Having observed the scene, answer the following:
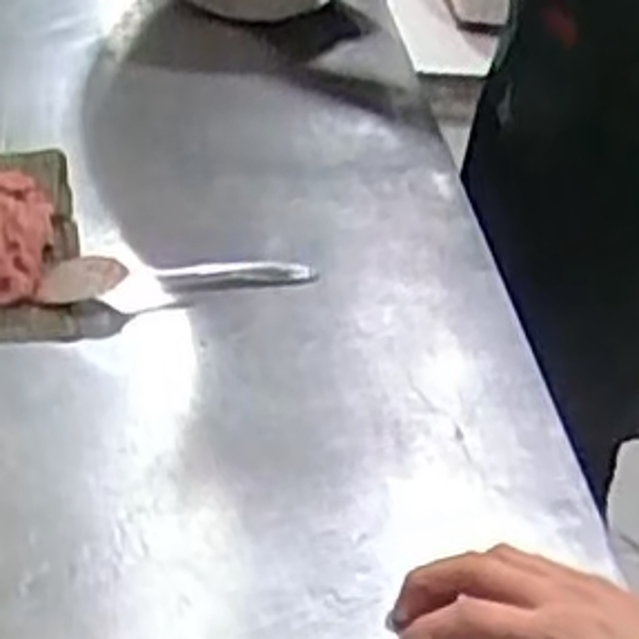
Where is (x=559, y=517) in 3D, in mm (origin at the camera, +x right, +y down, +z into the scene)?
(120, 100, 667)

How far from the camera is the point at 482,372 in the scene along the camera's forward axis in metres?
0.761

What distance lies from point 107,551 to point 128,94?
0.458m

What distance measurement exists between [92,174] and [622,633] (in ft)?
1.505

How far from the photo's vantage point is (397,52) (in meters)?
1.099

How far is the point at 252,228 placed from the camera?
850 mm

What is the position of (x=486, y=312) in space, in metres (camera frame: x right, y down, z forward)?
(0.101, -0.004, 0.805)

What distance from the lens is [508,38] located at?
3.765 ft

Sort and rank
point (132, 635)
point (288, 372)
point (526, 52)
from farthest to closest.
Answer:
point (526, 52) → point (288, 372) → point (132, 635)

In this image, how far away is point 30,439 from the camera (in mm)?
684

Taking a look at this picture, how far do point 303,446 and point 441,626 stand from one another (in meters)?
0.153

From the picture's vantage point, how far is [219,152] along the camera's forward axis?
0.918m

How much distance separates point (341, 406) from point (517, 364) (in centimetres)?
11.1

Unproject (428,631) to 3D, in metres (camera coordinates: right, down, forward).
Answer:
(0.047, 0.136, 0.575)

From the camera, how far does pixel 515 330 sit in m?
0.797

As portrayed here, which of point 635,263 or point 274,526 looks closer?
point 274,526

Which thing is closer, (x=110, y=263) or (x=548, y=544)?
(x=548, y=544)

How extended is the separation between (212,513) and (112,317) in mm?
166

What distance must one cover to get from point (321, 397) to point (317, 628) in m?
0.164

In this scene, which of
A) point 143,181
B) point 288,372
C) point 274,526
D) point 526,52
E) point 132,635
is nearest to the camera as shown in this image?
point 132,635

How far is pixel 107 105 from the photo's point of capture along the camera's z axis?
3.153 ft

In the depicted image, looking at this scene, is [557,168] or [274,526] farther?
[557,168]

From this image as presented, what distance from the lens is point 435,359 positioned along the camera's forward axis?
76.6 cm
